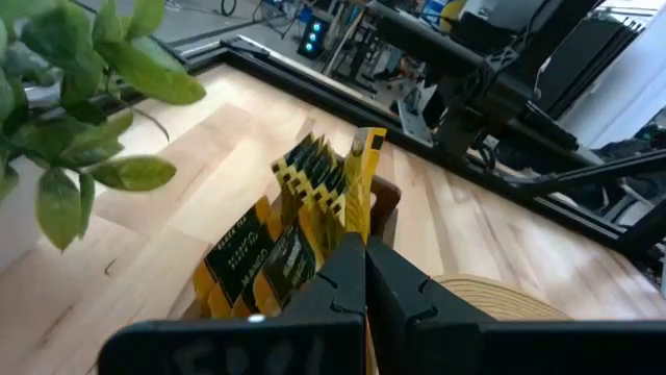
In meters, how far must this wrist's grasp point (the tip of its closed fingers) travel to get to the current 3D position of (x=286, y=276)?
0.05

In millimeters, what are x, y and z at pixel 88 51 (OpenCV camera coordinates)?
(-75, -42, 101)

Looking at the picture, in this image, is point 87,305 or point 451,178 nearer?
point 87,305

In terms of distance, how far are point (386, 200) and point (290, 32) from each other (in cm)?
462.4

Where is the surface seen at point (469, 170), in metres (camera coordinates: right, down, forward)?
(0.208, -0.032, 0.522)

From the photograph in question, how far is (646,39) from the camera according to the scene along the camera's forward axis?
3.26 metres

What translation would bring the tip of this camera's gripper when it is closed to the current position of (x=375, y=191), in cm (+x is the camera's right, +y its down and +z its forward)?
(1.8, -1.9, 13.2)

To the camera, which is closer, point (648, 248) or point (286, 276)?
point (286, 276)

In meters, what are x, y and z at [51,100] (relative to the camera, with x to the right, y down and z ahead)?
(-0.090, -0.029, 0.106)

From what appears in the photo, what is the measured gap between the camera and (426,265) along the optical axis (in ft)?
0.98

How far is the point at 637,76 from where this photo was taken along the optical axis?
3329mm

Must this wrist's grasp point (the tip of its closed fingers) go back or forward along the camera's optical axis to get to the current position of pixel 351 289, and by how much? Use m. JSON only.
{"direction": "back", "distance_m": 0.040}

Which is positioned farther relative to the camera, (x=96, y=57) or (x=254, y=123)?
(x=254, y=123)

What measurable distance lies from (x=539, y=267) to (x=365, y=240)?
1.257ft

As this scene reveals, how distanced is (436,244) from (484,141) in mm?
288

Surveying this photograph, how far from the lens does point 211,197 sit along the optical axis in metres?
0.25

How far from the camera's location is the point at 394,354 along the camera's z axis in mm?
70

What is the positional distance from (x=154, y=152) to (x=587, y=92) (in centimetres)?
460.9

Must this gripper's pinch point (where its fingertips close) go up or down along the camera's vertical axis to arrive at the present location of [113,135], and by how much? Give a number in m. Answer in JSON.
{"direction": "up", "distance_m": 0.038}

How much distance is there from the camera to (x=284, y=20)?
4.44m

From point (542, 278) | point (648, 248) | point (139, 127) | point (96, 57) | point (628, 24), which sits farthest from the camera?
point (628, 24)

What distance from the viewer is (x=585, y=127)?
3668 mm

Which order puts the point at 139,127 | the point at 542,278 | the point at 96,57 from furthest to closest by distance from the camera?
1. the point at 542,278
2. the point at 139,127
3. the point at 96,57

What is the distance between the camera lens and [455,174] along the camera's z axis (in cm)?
52.4

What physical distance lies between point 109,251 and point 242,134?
0.609ft

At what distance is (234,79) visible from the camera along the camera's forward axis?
0.44m

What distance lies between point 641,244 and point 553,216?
156 mm
